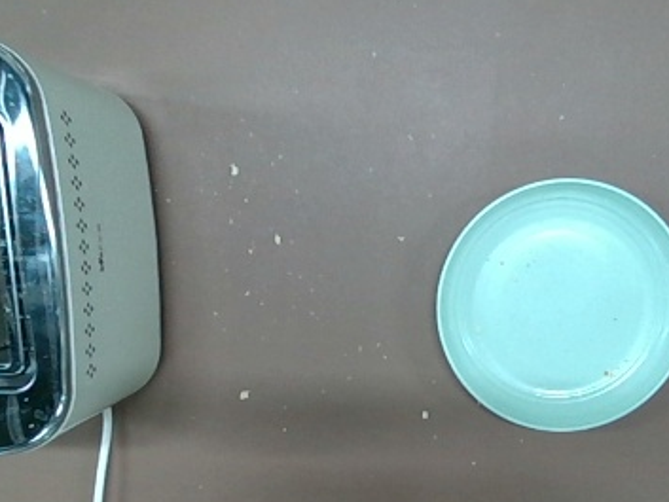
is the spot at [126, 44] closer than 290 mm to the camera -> no
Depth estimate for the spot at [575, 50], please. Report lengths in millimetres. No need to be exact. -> 574
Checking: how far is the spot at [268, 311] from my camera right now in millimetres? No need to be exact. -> 608
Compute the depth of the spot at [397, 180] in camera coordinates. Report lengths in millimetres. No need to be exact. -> 593
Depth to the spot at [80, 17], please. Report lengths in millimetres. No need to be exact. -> 617
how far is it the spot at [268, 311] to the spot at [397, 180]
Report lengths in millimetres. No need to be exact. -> 149
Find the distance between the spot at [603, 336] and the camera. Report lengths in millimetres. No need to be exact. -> 570
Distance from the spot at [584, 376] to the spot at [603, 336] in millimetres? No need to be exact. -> 35
